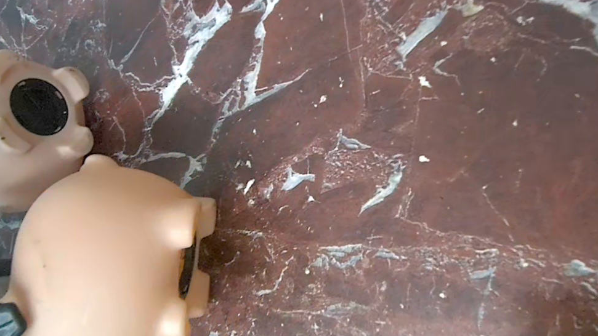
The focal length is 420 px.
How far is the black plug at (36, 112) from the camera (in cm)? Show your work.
Physical span: about 4.1 cm
Edge pixels: (28, 130), (50, 83)
Span in pixels = sqrt((50 - 28)^2 + (130 - 83)^2) = 52 px
Depth = focal length * physical span / span in pixels = 420 * 4.1 / 52 = 33.1 cm
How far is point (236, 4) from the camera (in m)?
0.309
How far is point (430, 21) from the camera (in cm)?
23.5
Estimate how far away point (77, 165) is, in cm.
36.2
